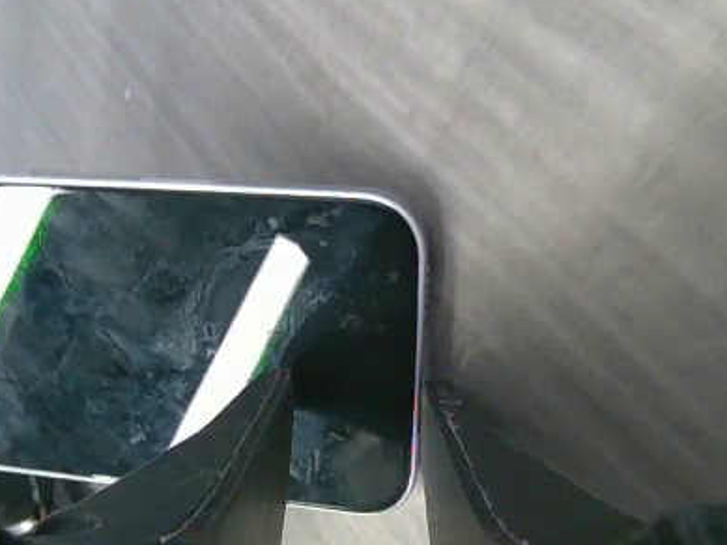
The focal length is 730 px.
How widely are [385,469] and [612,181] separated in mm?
79

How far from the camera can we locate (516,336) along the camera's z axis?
13.2 centimetres

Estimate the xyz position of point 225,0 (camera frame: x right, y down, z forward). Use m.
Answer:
(-0.034, -0.066, 0.182)

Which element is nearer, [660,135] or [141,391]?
[660,135]

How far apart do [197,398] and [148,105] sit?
10.7 centimetres

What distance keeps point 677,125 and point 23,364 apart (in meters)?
0.14

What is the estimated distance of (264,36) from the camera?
17.2 cm

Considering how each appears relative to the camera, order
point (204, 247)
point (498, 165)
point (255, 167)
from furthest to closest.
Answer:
point (255, 167)
point (204, 247)
point (498, 165)

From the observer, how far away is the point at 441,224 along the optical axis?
0.460 ft

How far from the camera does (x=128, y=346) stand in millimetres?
158

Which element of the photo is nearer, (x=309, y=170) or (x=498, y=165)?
(x=498, y=165)

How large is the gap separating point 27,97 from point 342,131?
213mm

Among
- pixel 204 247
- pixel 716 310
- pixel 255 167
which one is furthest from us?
pixel 255 167

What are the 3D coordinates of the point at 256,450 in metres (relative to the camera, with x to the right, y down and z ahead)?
(-0.015, 0.025, 0.102)

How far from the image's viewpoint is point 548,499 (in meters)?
0.08

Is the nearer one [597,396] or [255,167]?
[597,396]

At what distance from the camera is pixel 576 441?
4.94 inches

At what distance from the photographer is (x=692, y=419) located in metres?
0.11

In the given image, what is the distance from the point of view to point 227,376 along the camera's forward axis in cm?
15.6

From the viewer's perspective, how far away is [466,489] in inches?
3.37

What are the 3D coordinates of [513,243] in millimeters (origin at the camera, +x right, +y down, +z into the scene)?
(26, -5, 128)

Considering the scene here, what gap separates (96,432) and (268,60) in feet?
0.31

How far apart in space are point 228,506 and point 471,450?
1.36 inches
